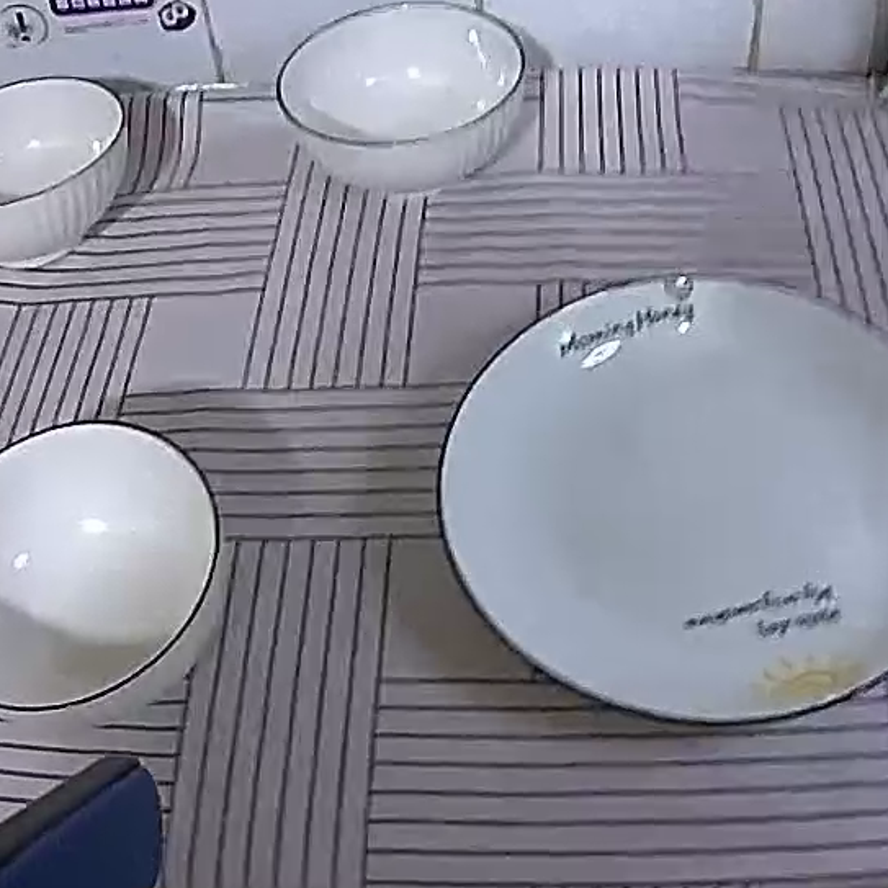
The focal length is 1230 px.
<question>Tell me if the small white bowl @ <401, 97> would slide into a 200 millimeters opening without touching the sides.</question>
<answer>yes</answer>
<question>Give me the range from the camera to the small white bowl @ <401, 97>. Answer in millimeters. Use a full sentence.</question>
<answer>The small white bowl @ <401, 97> is at a depth of 592 millimeters.</answer>
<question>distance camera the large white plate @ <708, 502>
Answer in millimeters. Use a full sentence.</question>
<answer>The large white plate @ <708, 502> lies at roughly 470 millimeters from the camera.</answer>
